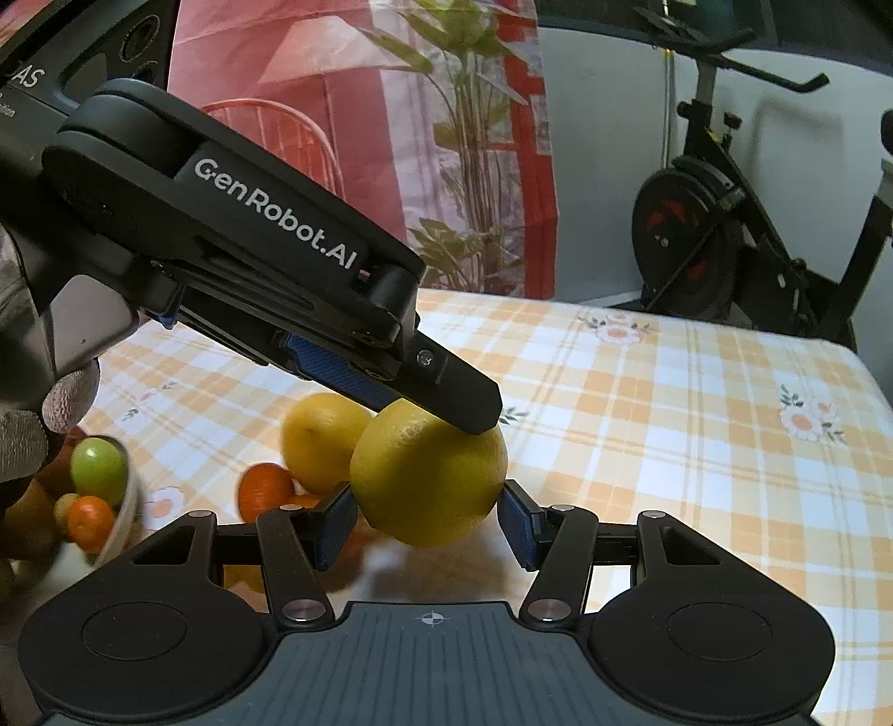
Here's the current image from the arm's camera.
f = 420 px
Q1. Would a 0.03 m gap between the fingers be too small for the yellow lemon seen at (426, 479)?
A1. yes

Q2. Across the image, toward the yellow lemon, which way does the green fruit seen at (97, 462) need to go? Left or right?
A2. right

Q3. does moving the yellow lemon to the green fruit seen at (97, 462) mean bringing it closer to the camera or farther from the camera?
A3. farther

